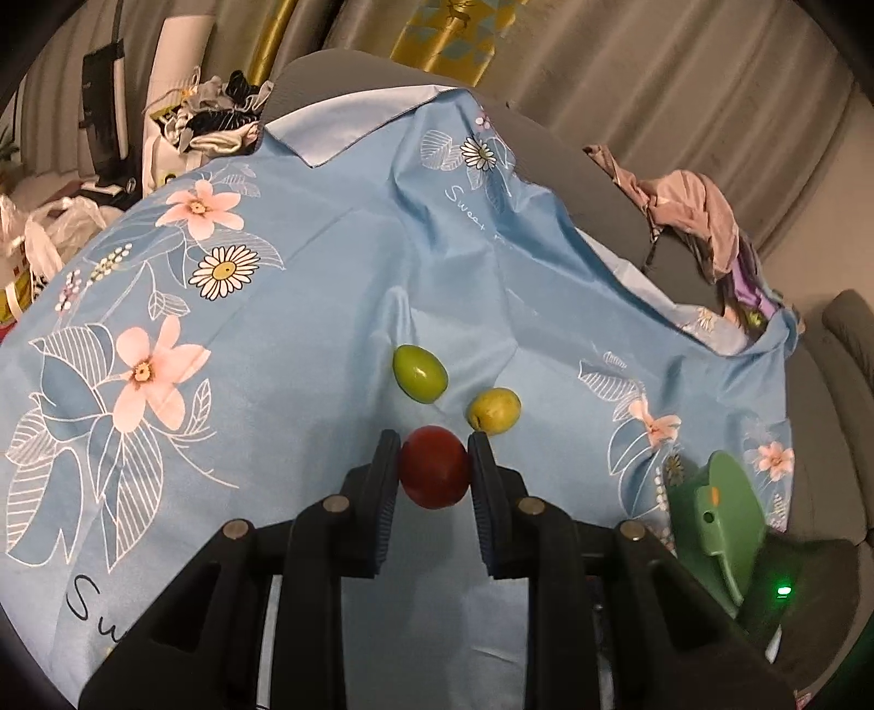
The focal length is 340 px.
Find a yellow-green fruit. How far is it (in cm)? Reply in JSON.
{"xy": [495, 411], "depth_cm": 24.1}
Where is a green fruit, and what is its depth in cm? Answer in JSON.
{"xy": [419, 373], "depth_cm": 23.7}
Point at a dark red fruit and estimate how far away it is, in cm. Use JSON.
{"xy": [436, 467], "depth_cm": 11.1}
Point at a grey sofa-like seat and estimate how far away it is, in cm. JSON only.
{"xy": [579, 164], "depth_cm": 49.7}
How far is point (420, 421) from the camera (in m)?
0.24
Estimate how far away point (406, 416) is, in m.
0.24
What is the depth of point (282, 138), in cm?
40.0
